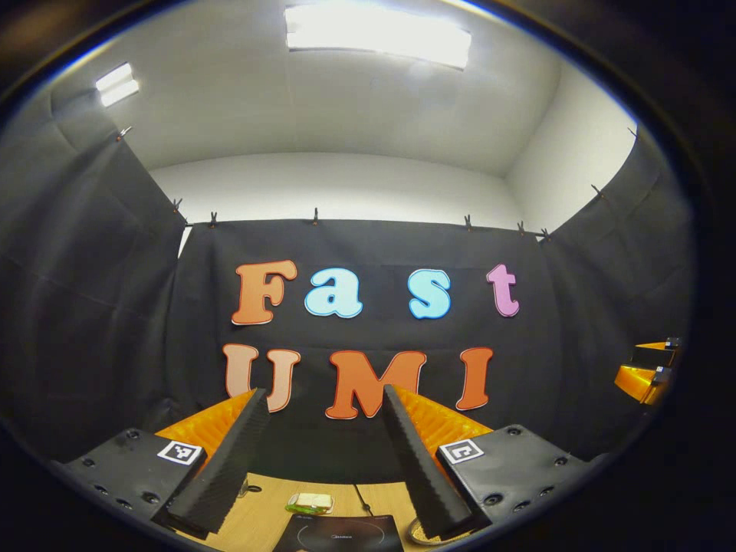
1. Estimate depth: the spot at pixel [373, 364].
About 846 mm.
2. If I'm looking through this camera, how far away is the spot at pixel [319, 119]?
About 1967 mm.
3. Estimate the distance from the camera to the spot at pixel [470, 156].
About 2485 mm.
4. Which is closer to where the photo was taken from, the spot at pixel [431, 225] or the spot at pixel [509, 377]?
The spot at pixel [509, 377].
